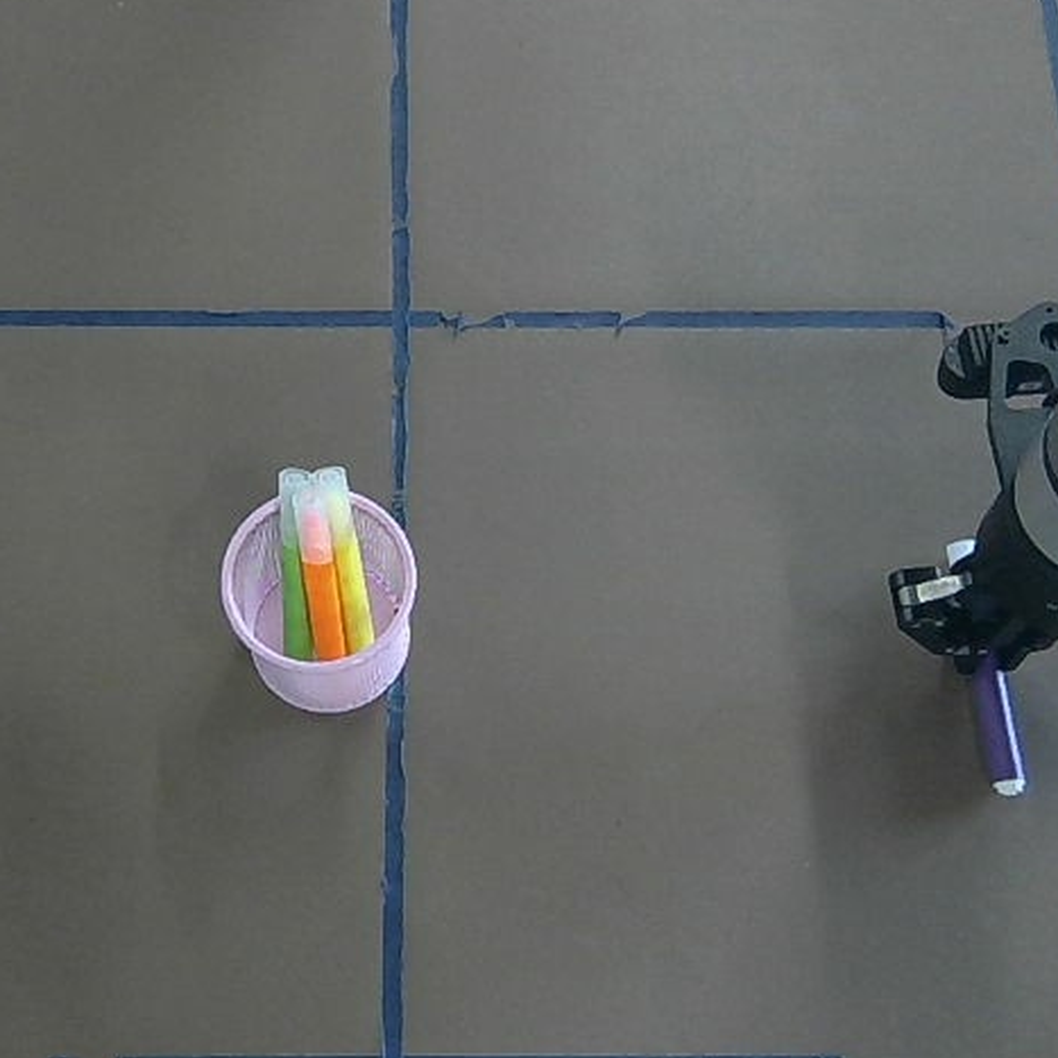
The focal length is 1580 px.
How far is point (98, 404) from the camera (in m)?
0.88
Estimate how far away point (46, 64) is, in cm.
95.5
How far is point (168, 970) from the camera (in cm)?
77.1
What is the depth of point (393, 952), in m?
0.78
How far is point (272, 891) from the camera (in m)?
0.79
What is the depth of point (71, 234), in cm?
91.7
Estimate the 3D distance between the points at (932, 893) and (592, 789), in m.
0.18
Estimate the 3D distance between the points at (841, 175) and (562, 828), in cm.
42.1
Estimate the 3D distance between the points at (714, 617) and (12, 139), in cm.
49.4
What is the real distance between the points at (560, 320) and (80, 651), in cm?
32.2
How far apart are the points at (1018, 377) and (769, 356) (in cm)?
21.3
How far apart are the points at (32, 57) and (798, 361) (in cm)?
49.0
